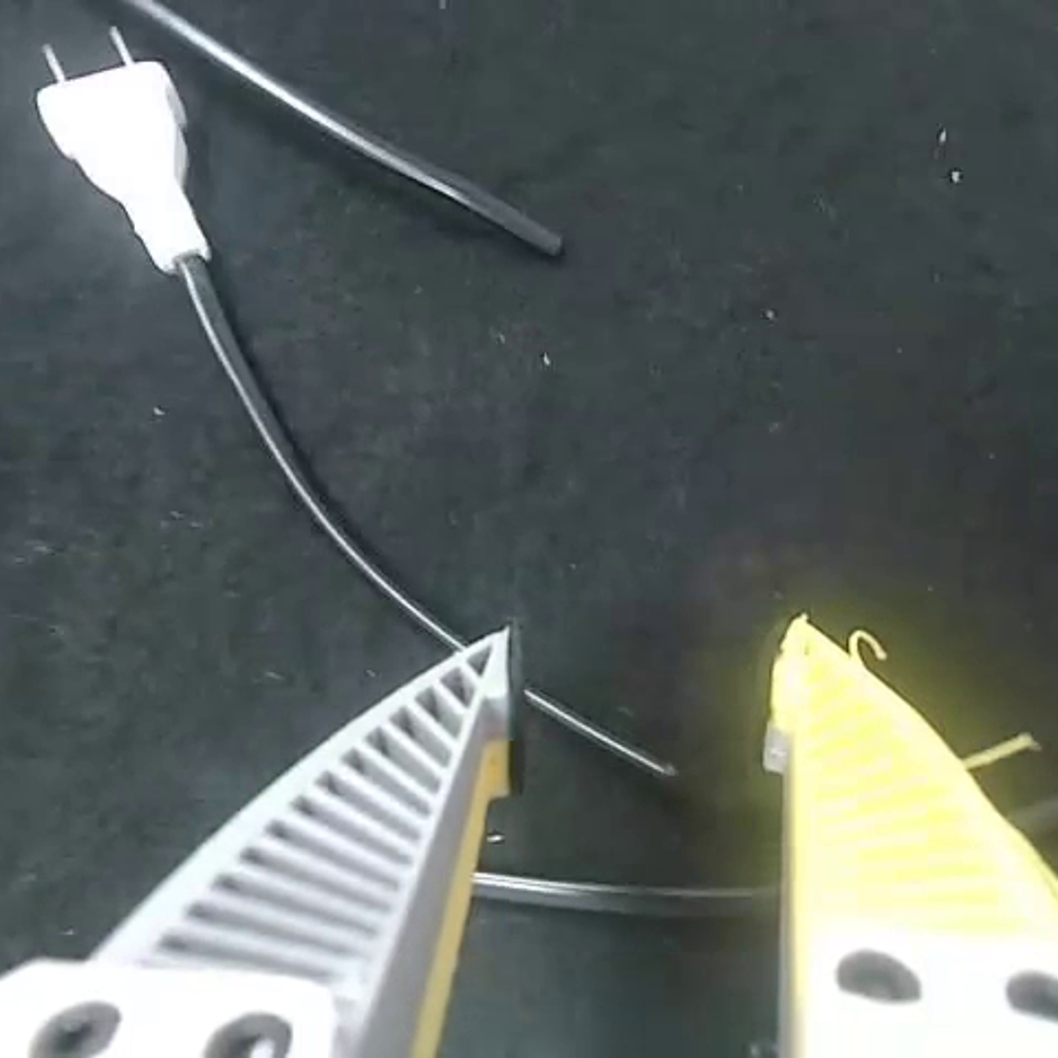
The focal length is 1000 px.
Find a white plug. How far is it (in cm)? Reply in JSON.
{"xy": [113, 120], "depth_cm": 18.5}
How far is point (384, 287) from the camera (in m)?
0.188
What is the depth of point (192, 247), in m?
0.180
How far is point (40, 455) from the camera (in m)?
0.169
